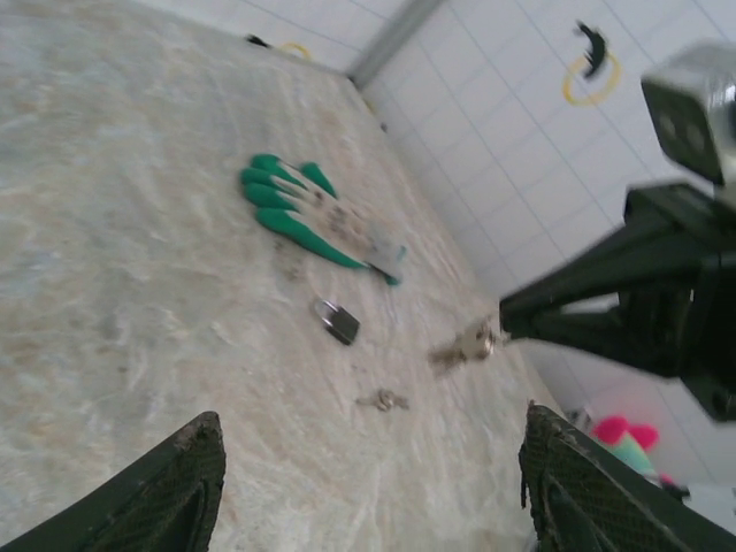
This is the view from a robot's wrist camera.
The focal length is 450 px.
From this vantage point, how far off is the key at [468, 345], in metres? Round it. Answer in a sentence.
The z-distance from the camera to the key at [468, 345] is 0.22 metres.
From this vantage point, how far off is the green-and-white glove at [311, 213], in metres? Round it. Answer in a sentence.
The z-distance from the camera to the green-and-white glove at [311, 213] is 0.48 metres.
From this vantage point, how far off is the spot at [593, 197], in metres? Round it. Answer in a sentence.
The z-distance from the camera to the spot at [593, 197] is 0.70 metres.
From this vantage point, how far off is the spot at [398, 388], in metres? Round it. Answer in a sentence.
The z-distance from the camera to the spot at [398, 388] is 0.46 metres.
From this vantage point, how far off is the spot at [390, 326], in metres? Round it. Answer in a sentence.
The z-distance from the camera to the spot at [390, 326] is 0.51 metres.
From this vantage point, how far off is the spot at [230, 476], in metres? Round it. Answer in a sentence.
The z-distance from the camera to the spot at [230, 476] is 0.30 metres.
